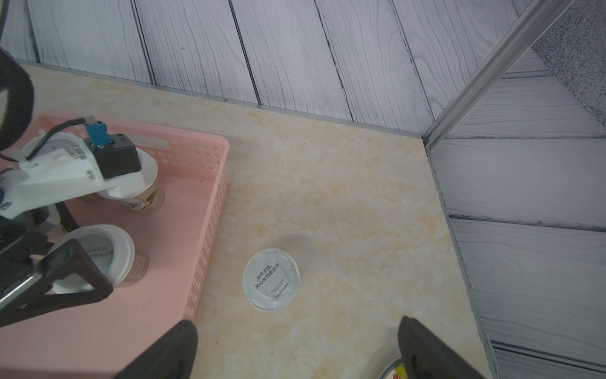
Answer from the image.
Which half of the photo should I crop off to remove the yogurt, right or left?
[A] right
[B] left
Answer:
[B] left
Asked which side of the yogurt the lone cup is on, which answer would be a lie, right or left?
[A] right
[B] left
Answer:
[B] left
